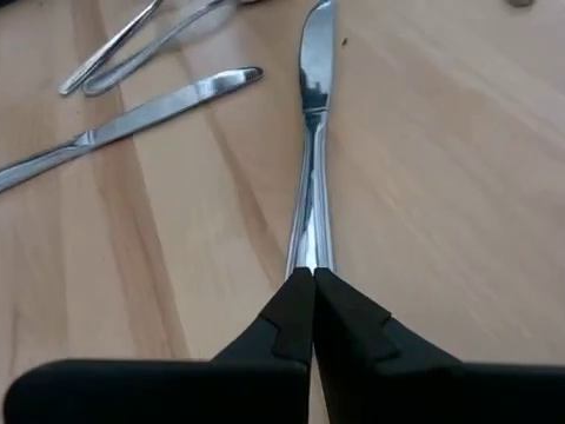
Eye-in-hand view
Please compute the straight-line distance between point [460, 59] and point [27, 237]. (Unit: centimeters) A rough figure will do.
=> 24 cm
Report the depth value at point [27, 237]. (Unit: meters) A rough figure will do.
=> 0.19 m
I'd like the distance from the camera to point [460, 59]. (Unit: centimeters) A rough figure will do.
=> 19 cm
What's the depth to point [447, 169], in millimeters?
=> 157 mm
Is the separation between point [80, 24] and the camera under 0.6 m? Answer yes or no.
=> Yes
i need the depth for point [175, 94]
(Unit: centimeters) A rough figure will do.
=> 22 cm
